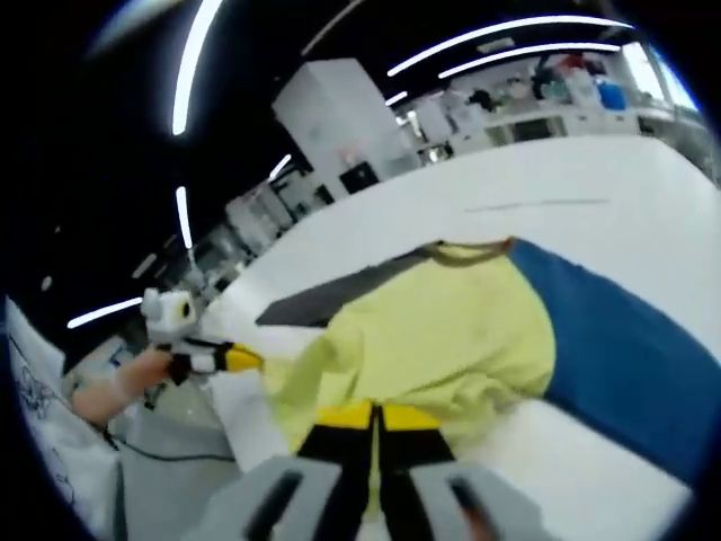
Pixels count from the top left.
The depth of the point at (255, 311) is 63.6 centimeters.
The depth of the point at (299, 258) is 82.2 centimeters.
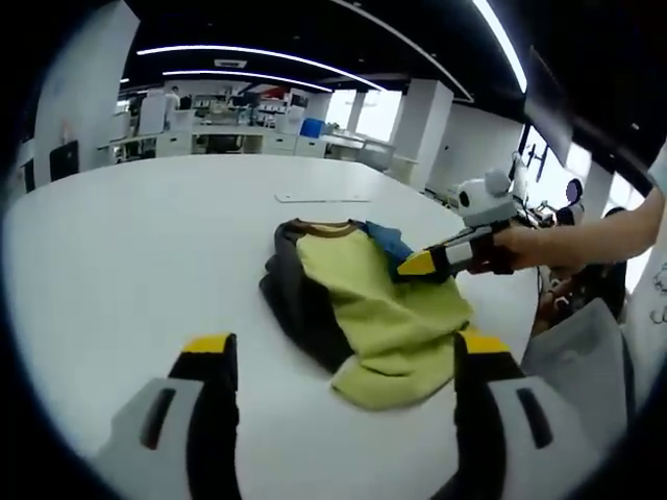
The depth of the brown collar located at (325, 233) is 41.1 centimeters.
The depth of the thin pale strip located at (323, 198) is 60.2 centimeters.
